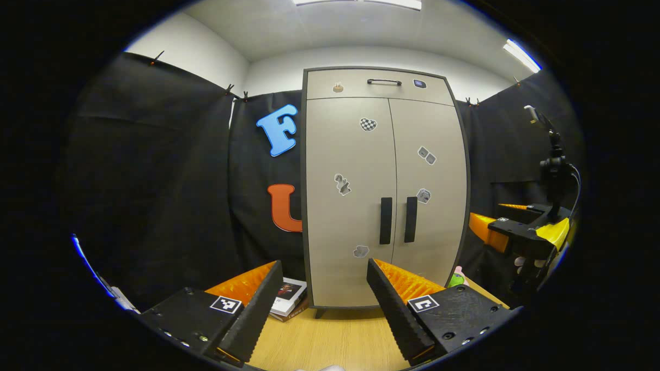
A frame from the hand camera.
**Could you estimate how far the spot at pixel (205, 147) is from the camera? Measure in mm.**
869 mm

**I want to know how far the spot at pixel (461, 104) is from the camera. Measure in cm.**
84.2 cm

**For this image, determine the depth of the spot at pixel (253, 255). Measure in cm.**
111.1 cm

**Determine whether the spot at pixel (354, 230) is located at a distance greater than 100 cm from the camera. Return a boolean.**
false

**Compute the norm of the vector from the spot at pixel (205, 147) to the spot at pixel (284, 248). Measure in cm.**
92.6 cm

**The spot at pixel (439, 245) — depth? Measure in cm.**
43.8 cm

